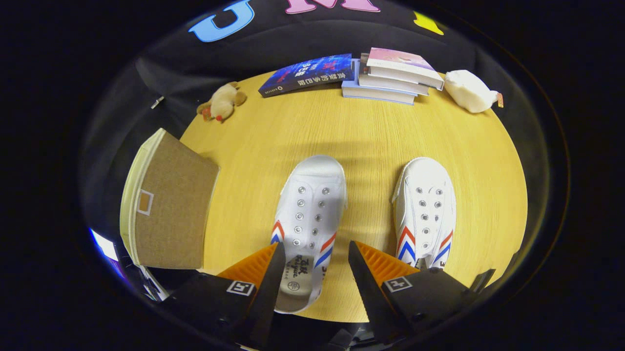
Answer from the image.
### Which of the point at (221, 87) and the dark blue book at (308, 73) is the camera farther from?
point at (221, 87)

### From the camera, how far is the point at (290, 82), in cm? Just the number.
33.5

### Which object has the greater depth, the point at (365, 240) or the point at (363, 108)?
point at (363, 108)

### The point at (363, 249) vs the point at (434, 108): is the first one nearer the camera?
Yes

